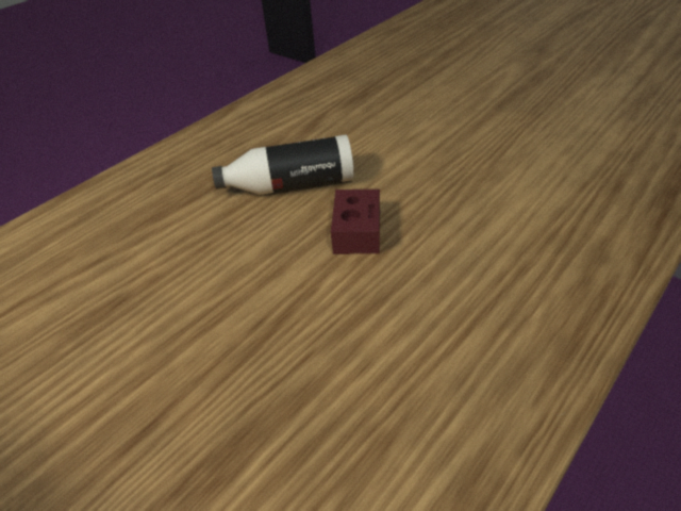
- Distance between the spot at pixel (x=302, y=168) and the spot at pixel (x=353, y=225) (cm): 12.8
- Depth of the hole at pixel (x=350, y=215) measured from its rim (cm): 1.1
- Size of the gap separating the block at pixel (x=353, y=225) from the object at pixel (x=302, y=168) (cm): 4.3
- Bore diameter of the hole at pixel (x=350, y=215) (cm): 2.3
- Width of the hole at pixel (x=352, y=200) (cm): 1.6
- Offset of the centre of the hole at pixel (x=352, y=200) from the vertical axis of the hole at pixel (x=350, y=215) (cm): 2.9
